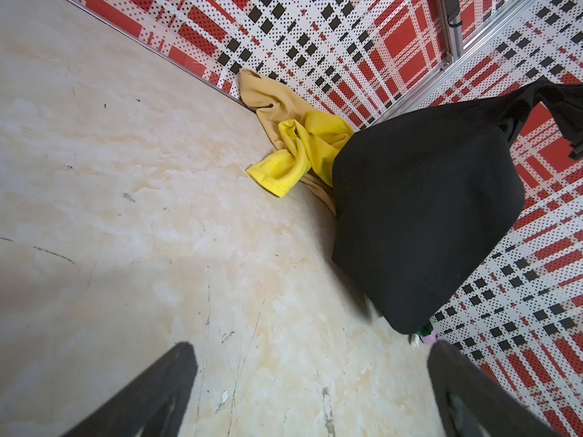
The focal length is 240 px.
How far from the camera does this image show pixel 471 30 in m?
0.635

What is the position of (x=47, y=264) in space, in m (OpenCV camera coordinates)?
(-0.161, 0.029, 0.177)

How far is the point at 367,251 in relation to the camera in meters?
0.385

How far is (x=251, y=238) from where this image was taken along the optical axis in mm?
329

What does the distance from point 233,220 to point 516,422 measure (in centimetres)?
30.1

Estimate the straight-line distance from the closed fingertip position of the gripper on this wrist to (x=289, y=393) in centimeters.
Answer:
19.2

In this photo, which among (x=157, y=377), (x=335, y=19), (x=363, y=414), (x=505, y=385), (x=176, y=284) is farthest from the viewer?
(x=505, y=385)

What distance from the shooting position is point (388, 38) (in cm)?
58.0

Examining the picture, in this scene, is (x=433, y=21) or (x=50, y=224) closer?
(x=50, y=224)

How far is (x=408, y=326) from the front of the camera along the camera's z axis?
37.9cm

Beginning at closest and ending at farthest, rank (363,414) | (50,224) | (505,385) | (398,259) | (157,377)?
(157,377) → (50,224) → (363,414) → (398,259) → (505,385)

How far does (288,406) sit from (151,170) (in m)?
0.266

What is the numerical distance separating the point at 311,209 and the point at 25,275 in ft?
1.318

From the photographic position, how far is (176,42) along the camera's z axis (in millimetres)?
462

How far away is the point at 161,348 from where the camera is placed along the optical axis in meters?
0.194

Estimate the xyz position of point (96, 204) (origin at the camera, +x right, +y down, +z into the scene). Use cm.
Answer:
(-16.2, -1.1, 21.9)

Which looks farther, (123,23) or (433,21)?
(433,21)

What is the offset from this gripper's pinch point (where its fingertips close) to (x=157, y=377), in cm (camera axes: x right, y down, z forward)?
(-4.8, -0.4, -1.4)

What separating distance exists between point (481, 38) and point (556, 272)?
611 millimetres

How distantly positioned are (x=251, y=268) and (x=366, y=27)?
568 millimetres

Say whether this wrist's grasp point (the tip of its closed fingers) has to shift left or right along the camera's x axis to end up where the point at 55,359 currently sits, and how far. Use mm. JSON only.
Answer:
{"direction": "left", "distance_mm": 144}

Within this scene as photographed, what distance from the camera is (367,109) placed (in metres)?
0.761

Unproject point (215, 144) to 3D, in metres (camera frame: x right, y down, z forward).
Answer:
(-0.114, -0.106, 0.385)

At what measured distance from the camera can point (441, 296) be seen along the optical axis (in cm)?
36.1

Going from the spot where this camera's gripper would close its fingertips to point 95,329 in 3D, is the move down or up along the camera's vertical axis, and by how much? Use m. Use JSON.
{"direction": "down", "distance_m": 0.019}

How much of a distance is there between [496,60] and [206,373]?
3.065 ft

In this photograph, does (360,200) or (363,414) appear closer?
(363,414)
